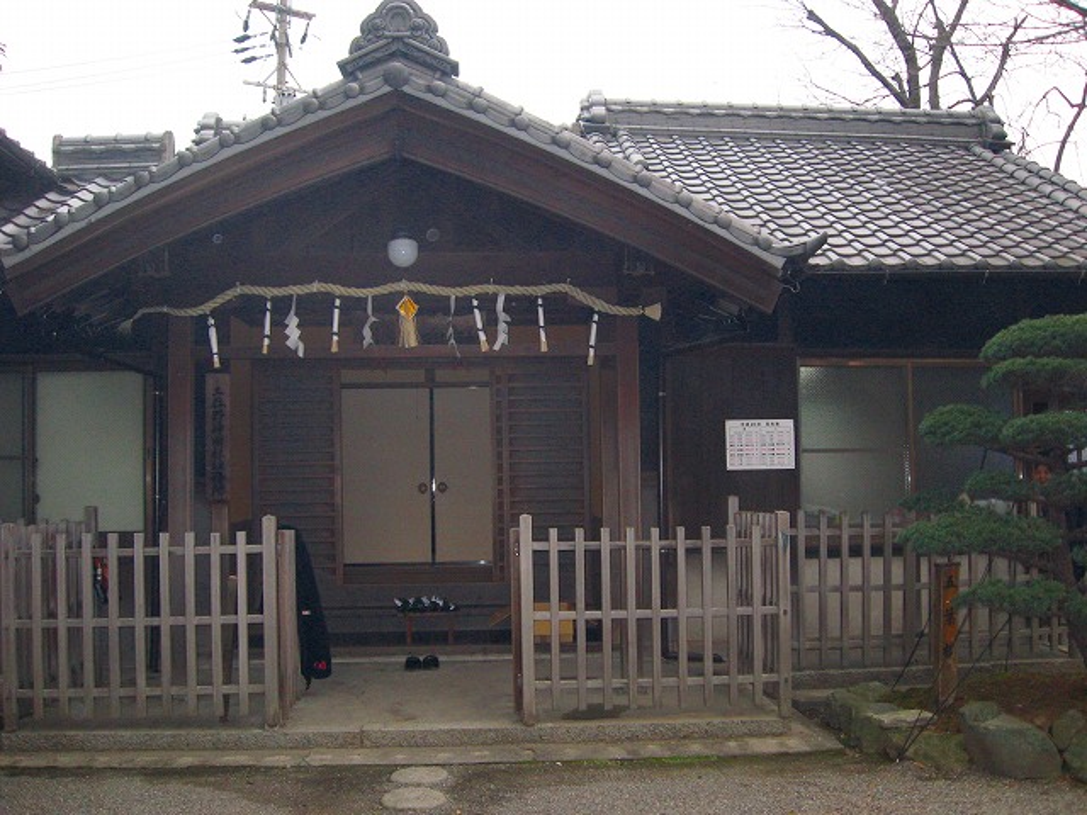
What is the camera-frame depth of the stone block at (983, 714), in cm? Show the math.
Opposite edges: (959, 718), (999, 706)
Real size parallel to the image plane ≈ 26.0 cm
Apparent size = sqrt((999 - 959)^2 + (718 - 706)^2) = 42 px
Focal length ≈ 1030 px
Depth = focal length * real size / apparent size = 1030 * 26.0 / 42 = 637.6 cm
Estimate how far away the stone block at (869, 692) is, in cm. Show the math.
Opposite edges: (848, 690), (890, 690)
Real size parallel to the image plane ≈ 29.8 cm
Apparent size = 890 - 848 = 42 px
Depth = focal length * real size / apparent size = 1030 * 29.8 / 42 = 730.8 cm
